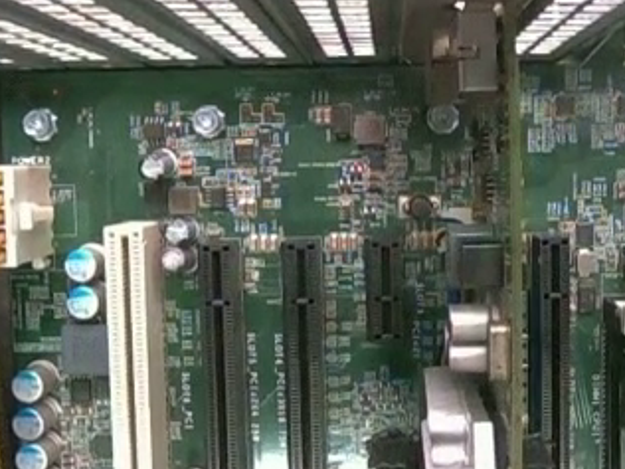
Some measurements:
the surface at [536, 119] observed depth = 19.0 cm
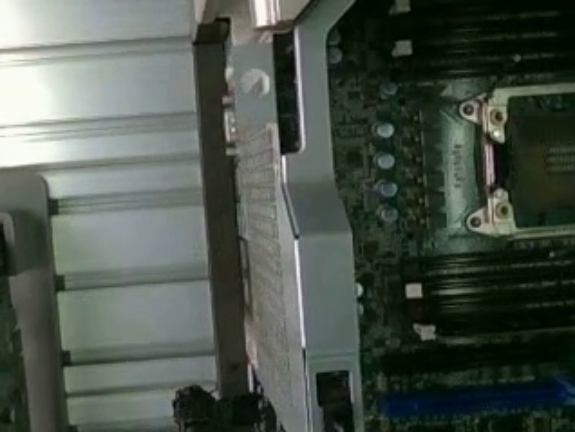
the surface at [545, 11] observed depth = 37.3 cm
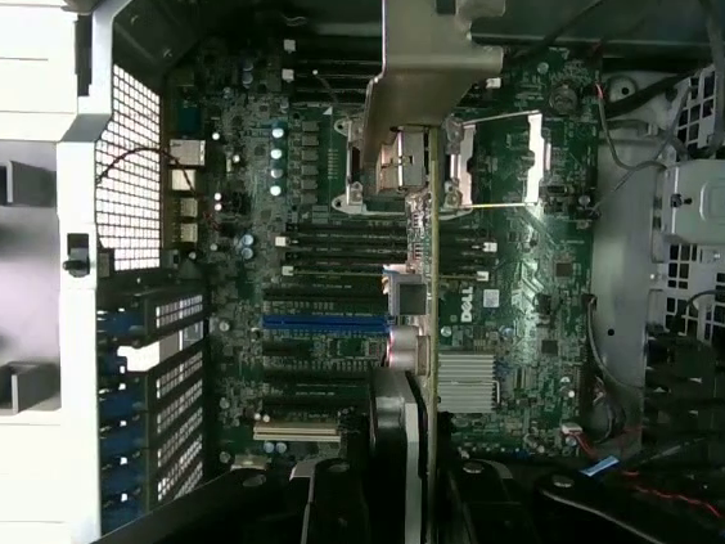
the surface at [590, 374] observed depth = 37.7 cm
